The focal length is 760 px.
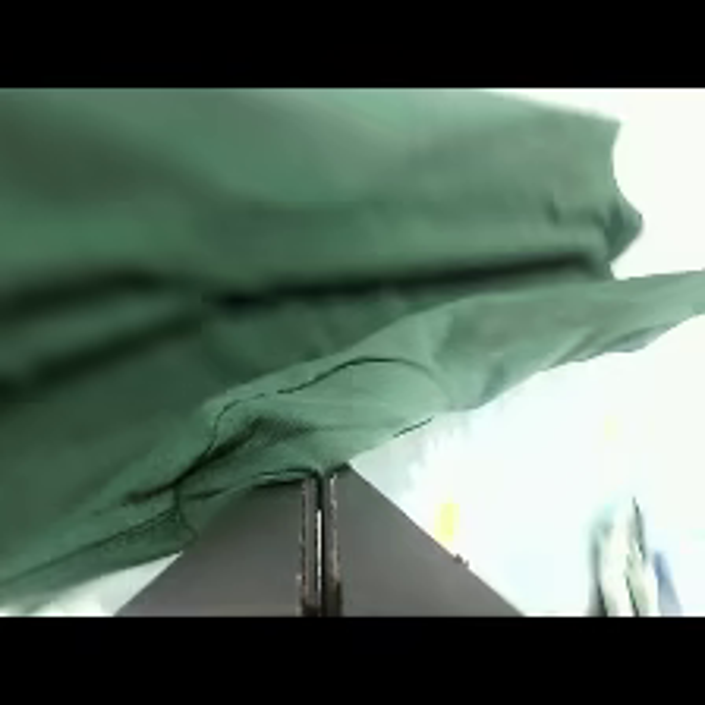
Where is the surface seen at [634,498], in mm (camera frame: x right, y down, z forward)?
(321, 141, 794)

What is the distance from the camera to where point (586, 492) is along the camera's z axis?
69.6cm

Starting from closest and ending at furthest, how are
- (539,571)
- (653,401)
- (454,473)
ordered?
(454,473) < (539,571) < (653,401)

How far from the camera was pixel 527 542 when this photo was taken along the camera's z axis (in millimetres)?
604

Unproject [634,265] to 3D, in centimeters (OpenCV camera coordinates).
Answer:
(29.2, -9.4, 72.1)

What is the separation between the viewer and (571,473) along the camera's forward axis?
66.4 cm

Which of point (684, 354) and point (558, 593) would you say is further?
point (684, 354)

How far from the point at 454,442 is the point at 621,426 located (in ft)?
1.059

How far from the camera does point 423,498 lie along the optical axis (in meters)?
0.481

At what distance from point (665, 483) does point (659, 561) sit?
14.6 centimetres

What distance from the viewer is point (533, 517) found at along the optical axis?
610 mm

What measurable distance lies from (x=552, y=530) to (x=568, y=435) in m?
0.082

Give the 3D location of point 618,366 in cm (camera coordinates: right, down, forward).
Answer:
(28.2, 0.2, 73.4)

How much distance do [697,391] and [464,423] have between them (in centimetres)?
56.7

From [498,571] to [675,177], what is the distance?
47.6 centimetres

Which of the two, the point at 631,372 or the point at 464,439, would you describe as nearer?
the point at 464,439

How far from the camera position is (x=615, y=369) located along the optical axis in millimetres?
729

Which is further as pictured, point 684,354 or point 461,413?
point 684,354

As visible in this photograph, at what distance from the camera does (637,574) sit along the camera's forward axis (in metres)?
0.718

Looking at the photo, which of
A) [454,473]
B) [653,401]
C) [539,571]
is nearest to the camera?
[454,473]

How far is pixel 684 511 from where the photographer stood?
84.5 centimetres

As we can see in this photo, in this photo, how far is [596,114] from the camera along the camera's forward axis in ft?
2.042

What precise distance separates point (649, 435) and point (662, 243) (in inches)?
8.17
